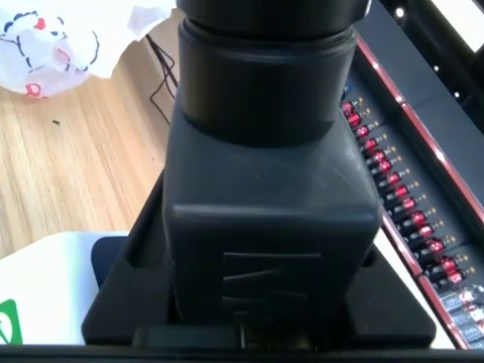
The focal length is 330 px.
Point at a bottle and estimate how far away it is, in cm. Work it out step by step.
Location: (460, 297)
Opposite edges: (443, 304), (483, 287)
Size in pixels = √((483 - 443)² + (304 - 287)²) = 43 px
Actual size ≈ 20.6 cm
Distance = focal length × actual size / size in pixels = 330 × 20.6 / 43 = 158.1 cm
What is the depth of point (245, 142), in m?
0.06
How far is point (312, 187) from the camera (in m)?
0.06
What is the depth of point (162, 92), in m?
0.54
